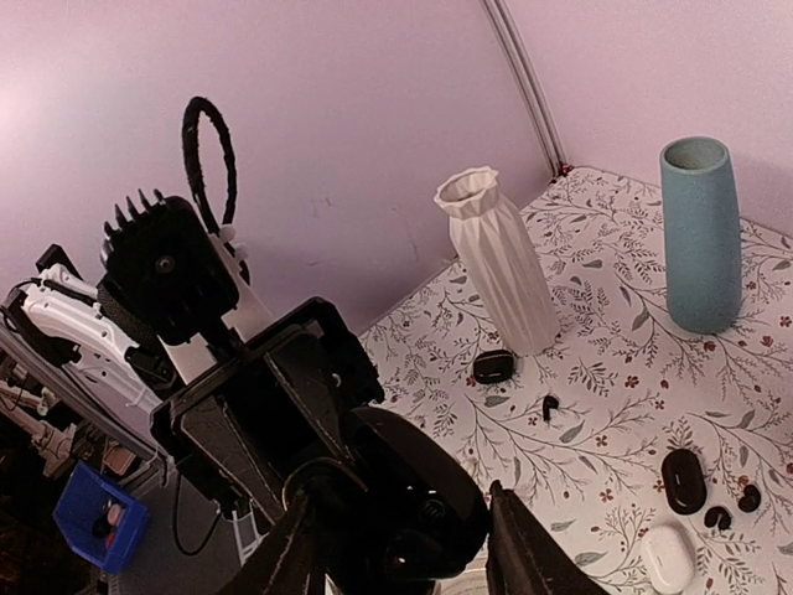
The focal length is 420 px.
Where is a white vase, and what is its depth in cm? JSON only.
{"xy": [491, 241], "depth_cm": 41.4}
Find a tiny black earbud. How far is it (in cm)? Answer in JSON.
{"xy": [716, 517], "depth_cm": 27.0}
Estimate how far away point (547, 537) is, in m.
0.069
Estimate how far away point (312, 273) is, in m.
0.717
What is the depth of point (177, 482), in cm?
66.8
